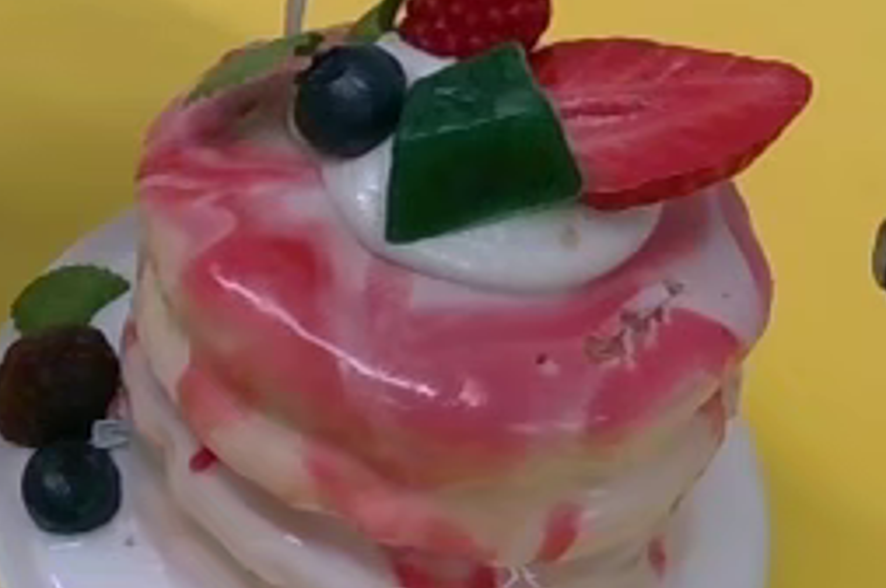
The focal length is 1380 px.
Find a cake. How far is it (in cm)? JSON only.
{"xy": [446, 330], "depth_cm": 15.7}
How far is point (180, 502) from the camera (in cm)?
18.9
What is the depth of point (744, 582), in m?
0.200
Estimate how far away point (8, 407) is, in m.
0.205
